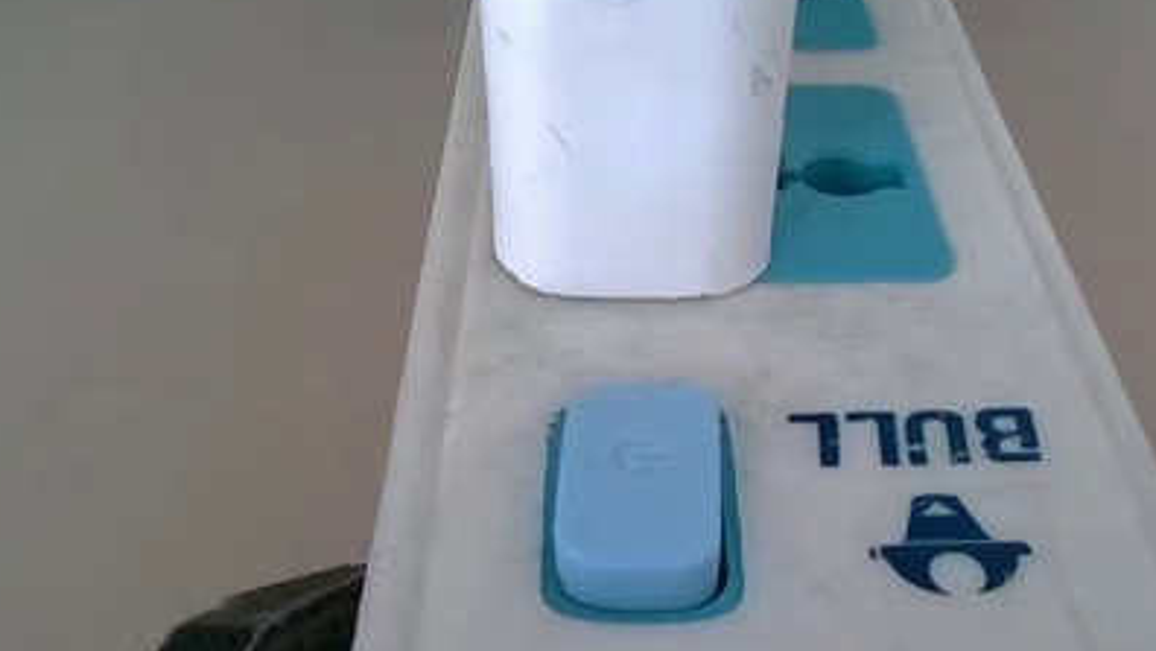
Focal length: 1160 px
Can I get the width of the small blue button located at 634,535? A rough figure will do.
0.01 m.

